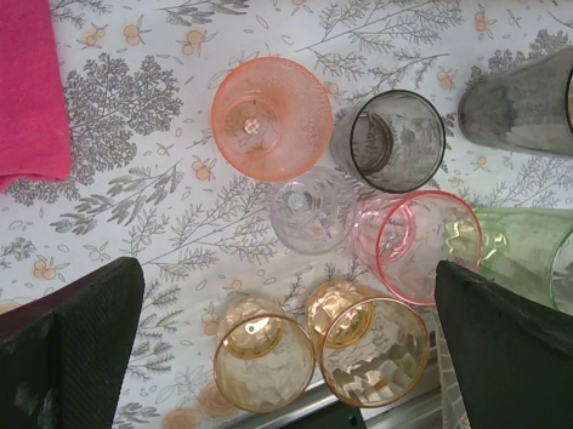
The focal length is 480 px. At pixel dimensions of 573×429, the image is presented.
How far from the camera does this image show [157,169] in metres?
0.38

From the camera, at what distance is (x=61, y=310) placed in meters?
0.10

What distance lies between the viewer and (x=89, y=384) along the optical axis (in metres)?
0.11

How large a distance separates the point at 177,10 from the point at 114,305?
305 millimetres

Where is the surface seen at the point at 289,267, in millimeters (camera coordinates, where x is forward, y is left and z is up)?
(413, -3, -46)

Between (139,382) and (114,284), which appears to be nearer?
(114,284)

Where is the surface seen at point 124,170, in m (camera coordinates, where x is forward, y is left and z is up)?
(0.373, 0.128, 0.035)

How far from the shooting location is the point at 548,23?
1.435 feet

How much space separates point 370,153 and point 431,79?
0.09 meters

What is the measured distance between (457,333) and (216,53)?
31.3 cm

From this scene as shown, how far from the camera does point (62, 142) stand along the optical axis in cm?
34.3

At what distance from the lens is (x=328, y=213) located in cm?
39.5

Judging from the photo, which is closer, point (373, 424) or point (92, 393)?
point (92, 393)

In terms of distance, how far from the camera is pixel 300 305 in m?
0.42

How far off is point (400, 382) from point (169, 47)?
311 millimetres

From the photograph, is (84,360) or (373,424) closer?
(84,360)

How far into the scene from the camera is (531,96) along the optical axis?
0.32 metres

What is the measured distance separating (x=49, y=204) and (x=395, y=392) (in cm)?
29.8

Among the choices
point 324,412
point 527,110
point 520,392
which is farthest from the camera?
point 324,412

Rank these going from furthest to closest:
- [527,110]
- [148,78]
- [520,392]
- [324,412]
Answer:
[324,412] > [148,78] > [527,110] > [520,392]

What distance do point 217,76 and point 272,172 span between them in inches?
4.42

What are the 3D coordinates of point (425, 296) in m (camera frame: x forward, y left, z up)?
(0.353, -0.103, -0.061)

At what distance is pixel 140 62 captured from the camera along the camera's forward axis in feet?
1.20
